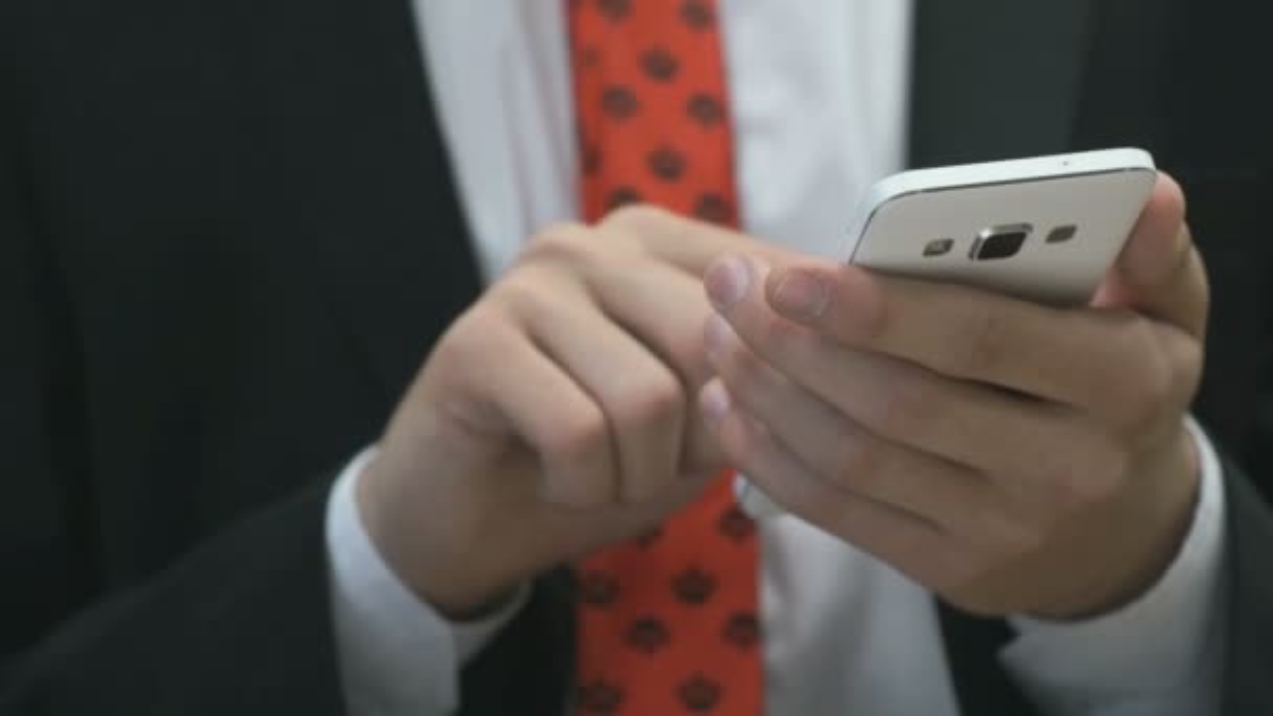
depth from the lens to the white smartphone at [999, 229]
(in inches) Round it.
19 in

